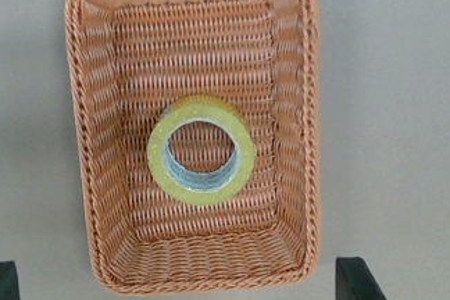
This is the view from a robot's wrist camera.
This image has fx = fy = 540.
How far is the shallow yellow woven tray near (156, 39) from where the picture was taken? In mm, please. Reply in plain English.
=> Measured from the camera, the shallow yellow woven tray near (156, 39) is 578 millimeters away.
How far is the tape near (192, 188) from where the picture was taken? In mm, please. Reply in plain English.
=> Measured from the camera, the tape near (192, 188) is 578 millimeters away.
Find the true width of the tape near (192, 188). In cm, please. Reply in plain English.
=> From the image, the width of the tape near (192, 188) is estimated at 11.0 centimeters.
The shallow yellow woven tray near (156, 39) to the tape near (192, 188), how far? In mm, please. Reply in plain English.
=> The real-world distance between the shallow yellow woven tray near (156, 39) and the tape near (192, 188) is approximately 164 millimeters.
